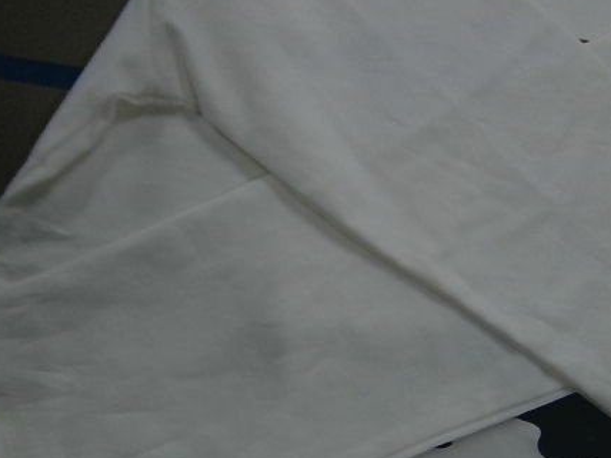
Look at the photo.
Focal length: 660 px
Looking at this photo, what's the depth of the spot at pixel column 192, row 363? In centimeters, please. Round it.
around 25 cm
Estimate the real-world distance between the spot at pixel column 192, row 363 and the spot at pixel column 346, row 62. In centimeters, please. Round it.
around 14 cm
Let me know the depth of the spot at pixel column 370, row 438. In centimeters, please. Round it.
around 26 cm
Tell me the distance between the spot at pixel column 443, row 23 and the spot at pixel column 370, row 438. In centimeters, please. Round it.
around 18 cm
